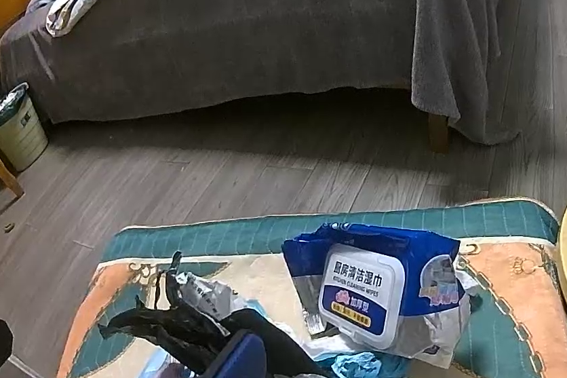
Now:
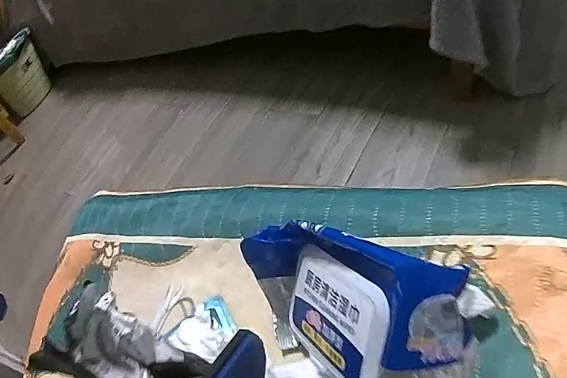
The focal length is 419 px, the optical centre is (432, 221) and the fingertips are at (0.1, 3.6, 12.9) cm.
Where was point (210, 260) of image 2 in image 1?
[243, 273]
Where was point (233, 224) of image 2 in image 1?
[263, 243]
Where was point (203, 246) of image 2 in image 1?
[236, 262]
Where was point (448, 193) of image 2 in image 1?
[437, 211]
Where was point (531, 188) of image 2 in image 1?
[501, 204]
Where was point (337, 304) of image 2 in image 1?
[363, 278]
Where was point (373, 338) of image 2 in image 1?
[393, 295]
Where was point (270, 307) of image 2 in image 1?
[300, 303]
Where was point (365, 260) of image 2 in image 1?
[385, 240]
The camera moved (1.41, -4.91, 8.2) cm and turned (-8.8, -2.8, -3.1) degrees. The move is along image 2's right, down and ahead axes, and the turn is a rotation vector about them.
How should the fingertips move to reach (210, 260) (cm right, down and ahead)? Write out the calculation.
Match in image 1: (243, 273)
Lens distortion: noticeable, but triangulation still works here
With the camera's turn undone = (243, 273) rotated by (8.8, 2.8, 3.1) degrees = (267, 199)
Disparity in y = 199 - 260 = -61 px
Pixels from centre = 199 - 221 = -22 px
Depth = (focal length * move down - pixels from centre * move ahead) / disparity = (419 * (-4.91) - (-22) * 8.2) / (-61) = (-2057.29 - (-180.4)) / (-61) = -1876.89 / (-61) = 30.8 cm
Right of the camera ~ -18.2 cm
Down from the camera ~ 3.2 cm
Offset = (right, down, depth) - fingertips = (-18.2, 3.2, 30.8) - (0.1, 3.6, 12.9) = (-18.3, -0.4, 17.9) cm
Between the fingers? no
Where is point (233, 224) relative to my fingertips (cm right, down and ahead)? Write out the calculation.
Match in image 1: (263, 243)
Lens distortion: noticeable, but triangulation still works here
With the camera's turn undone = (263, 243) rotated by (8.8, 2.8, 3.1) degrees = (286, 170)
Disparity in y = 170 - 224 = -54 px
Pixels from centre = 170 - 221 = -51 px
Depth = (focal length * move down - pixels from centre * move ahead) / disparity = (419 * (-4.91) - (-51) * 8.2) / (-54) = (-2057.29 - (-418.2)) / (-54) = -1639.09 / (-54) = 30.4 cm
Right of the camera ~ -15.7 cm
Down from the camera ~ 0.2 cm
Offset = (right, down, depth) - fingertips = (-15.7, 0.2, 30.4) - (0.1, 3.6, 12.9) = (-15.8, -3.4, 17.5) cm
Between the fingers? no
